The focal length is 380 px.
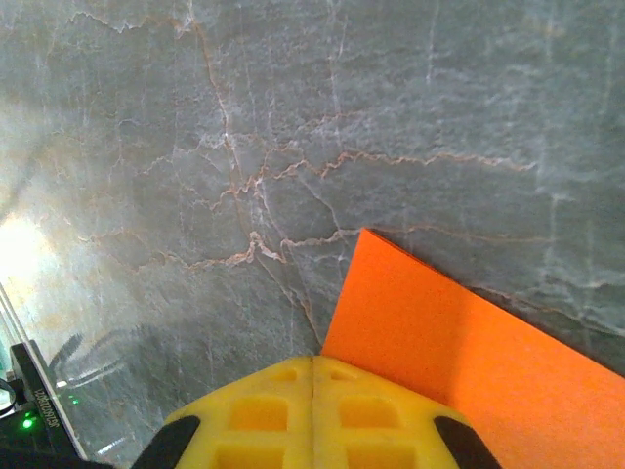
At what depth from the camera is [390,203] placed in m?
0.07

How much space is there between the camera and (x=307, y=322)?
94 millimetres

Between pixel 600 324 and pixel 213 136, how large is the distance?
97mm

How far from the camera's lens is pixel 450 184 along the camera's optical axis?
0.213 ft

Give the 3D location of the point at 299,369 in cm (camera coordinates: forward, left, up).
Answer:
(8.2, 0.4, -3.0)

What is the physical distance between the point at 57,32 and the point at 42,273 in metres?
0.17

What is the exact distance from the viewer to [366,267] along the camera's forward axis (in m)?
0.08

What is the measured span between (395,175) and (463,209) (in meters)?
0.01

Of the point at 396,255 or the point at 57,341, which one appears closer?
the point at 396,255

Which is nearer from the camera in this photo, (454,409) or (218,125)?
(454,409)

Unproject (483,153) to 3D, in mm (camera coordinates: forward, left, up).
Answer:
(61, -27, 12)

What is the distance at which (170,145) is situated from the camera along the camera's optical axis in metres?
0.12

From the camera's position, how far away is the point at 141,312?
0.16 m

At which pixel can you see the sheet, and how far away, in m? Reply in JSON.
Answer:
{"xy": [459, 342], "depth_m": 0.067}

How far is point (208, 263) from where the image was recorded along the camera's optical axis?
120 millimetres

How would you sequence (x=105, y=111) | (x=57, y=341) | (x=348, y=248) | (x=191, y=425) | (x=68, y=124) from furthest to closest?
(x=57, y=341) > (x=68, y=124) > (x=105, y=111) > (x=348, y=248) > (x=191, y=425)

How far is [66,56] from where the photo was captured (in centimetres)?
17.6
